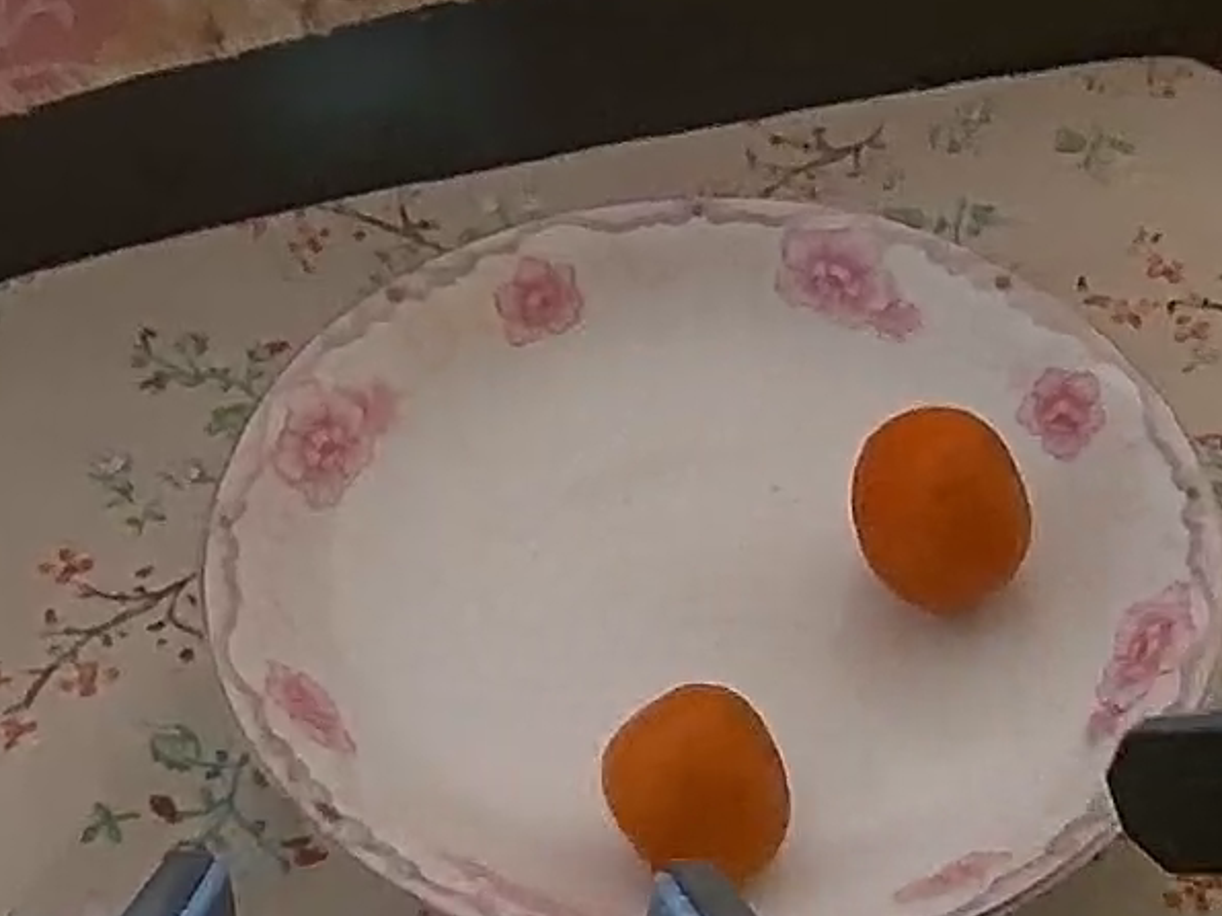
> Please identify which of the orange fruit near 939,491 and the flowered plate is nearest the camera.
the orange fruit
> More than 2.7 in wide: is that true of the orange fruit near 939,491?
no
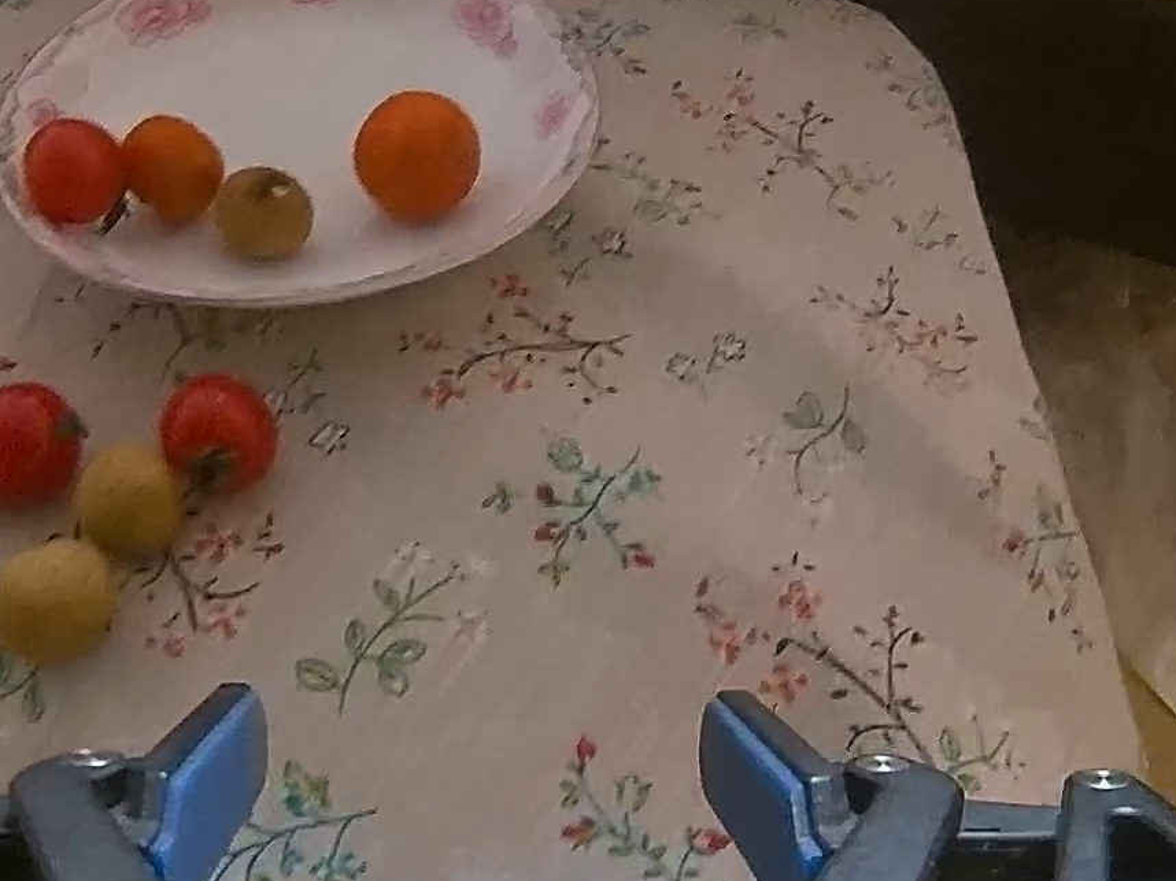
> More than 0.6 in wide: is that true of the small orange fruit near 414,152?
yes
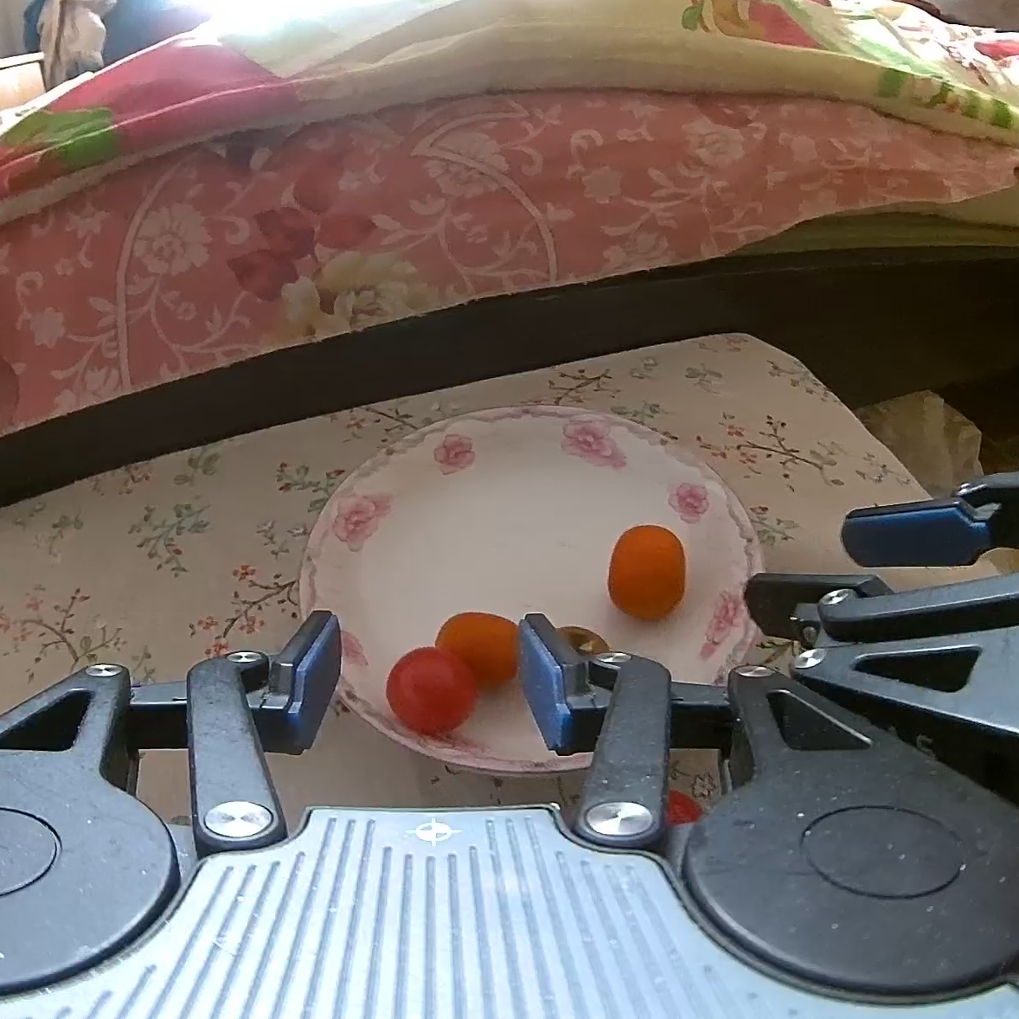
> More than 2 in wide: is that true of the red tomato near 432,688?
no
